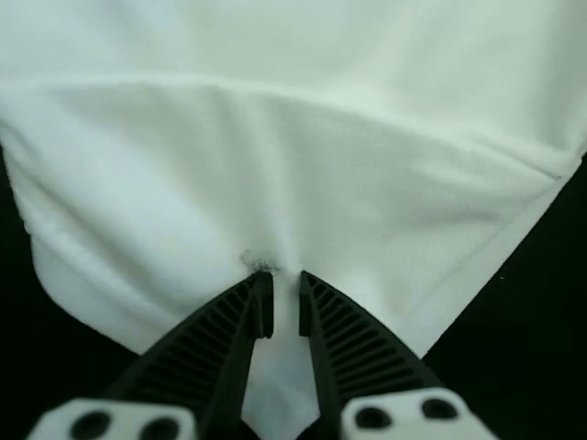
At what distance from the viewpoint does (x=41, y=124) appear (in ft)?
0.44

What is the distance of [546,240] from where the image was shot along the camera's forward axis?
0.450ft

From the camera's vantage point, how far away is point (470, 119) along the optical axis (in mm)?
145

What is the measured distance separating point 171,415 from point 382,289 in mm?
93

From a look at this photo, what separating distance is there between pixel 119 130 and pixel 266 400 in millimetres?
110

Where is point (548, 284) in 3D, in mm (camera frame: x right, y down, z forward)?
(87, 23, 140)

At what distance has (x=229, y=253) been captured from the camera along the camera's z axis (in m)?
0.15

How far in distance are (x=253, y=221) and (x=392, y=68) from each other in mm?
71

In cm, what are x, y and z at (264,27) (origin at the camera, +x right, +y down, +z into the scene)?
(-0.8, -6.2, 13.7)

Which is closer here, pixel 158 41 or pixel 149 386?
pixel 149 386

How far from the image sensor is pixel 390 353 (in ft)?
0.34

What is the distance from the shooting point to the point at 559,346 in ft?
0.48

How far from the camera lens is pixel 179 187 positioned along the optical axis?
0.15 m

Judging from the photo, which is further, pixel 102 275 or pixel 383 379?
pixel 102 275

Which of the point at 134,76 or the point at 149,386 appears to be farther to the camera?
the point at 134,76

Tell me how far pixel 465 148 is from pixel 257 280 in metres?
0.08

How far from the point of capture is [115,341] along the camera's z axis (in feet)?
0.49
